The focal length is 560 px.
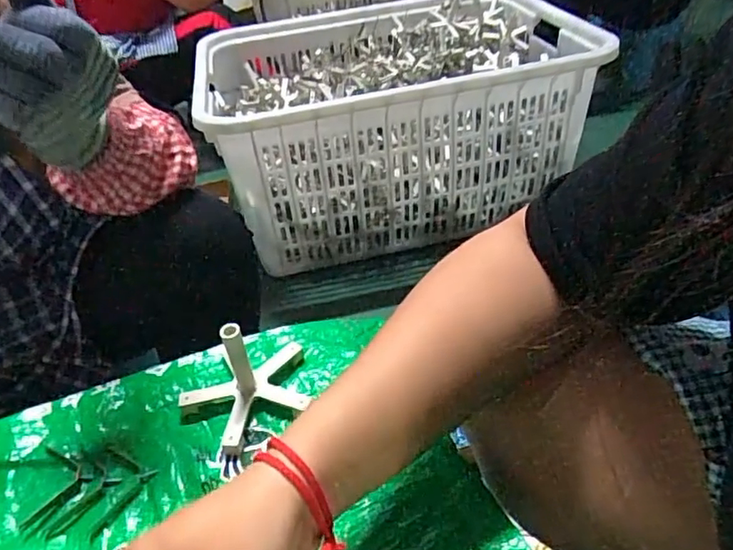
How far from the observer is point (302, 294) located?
45.08 inches

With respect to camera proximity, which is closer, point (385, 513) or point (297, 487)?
point (297, 487)

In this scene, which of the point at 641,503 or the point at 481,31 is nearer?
the point at 641,503

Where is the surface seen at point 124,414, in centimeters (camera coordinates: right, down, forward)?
(-20.0, 11.5, 46.0)

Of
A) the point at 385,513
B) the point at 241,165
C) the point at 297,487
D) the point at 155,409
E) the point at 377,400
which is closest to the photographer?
the point at 297,487

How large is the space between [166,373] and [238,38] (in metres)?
0.995

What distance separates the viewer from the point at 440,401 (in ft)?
1.139

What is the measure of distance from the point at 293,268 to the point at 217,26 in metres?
0.636

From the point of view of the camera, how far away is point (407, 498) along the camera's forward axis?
0.392 metres

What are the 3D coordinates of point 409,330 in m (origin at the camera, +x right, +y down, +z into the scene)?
(0.027, 0.035, 0.357)

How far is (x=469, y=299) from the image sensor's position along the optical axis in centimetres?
36.9

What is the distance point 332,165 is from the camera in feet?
3.358

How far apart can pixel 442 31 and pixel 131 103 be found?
0.833m

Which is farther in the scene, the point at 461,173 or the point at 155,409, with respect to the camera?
the point at 461,173

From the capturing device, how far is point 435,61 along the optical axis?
3.873 feet

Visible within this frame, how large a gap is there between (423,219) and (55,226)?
71.5 centimetres

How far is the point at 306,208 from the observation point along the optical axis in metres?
1.096

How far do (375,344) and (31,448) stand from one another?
0.301m

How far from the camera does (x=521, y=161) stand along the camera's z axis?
110.6cm

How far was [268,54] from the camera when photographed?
1.321 m

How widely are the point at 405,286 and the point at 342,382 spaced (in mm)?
827

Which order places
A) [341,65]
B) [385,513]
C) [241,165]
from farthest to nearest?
1. [341,65]
2. [241,165]
3. [385,513]

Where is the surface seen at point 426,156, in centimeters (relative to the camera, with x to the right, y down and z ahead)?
(11.3, -22.5, 105.5)
